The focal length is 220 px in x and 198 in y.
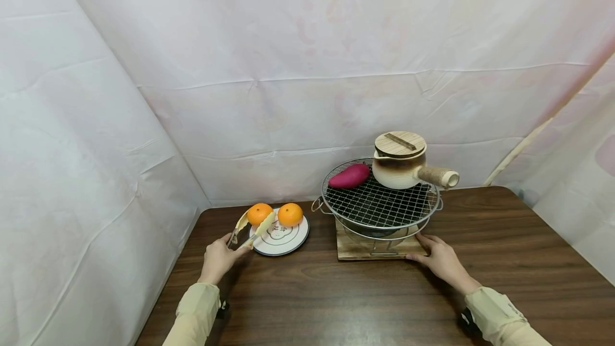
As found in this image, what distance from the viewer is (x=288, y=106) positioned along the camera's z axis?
500 mm

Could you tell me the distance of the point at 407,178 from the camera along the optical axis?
0.47m

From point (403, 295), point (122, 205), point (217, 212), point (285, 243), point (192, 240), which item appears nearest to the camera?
point (122, 205)

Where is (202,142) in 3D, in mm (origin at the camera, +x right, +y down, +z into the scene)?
(-270, -85, 563)

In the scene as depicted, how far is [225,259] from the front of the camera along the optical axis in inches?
19.44

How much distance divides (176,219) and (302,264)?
368mm

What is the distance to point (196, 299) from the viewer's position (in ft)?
1.30

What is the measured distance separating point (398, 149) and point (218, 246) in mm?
461

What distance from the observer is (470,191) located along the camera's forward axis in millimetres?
700

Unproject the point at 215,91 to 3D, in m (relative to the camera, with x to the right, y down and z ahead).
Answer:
(-0.197, -0.189, 0.472)

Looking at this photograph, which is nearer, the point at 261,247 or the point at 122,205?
the point at 122,205

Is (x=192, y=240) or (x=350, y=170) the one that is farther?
(x=192, y=240)

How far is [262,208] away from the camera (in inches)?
24.95

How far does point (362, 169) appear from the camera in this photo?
0.52 metres

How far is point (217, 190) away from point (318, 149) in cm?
36.0

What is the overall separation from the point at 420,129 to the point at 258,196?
0.52 m

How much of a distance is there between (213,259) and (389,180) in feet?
1.42

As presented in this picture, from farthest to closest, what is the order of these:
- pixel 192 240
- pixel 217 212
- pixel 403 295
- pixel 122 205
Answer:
pixel 217 212, pixel 192 240, pixel 403 295, pixel 122 205

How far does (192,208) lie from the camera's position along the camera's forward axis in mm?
711

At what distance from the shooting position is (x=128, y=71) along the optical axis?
0.43 metres

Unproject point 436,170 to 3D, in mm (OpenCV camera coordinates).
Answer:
(239, -4, 421)

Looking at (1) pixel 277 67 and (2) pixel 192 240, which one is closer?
(1) pixel 277 67

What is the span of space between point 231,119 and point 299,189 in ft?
1.01
